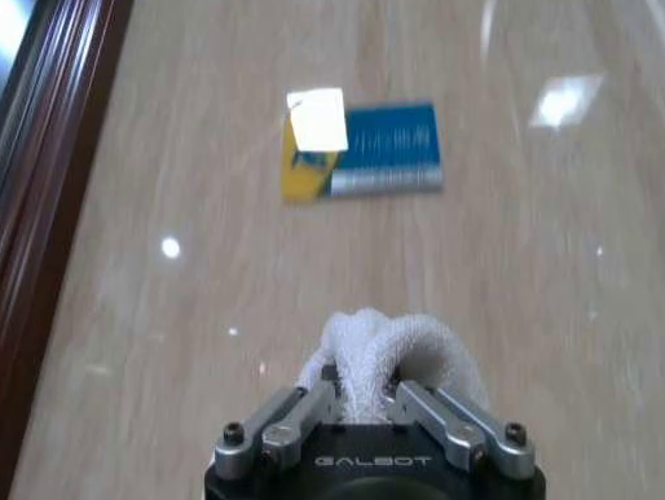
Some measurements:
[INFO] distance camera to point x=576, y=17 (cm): 37
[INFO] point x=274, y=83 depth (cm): 37
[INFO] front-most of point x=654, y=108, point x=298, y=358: point x=298, y=358
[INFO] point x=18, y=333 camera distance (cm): 29
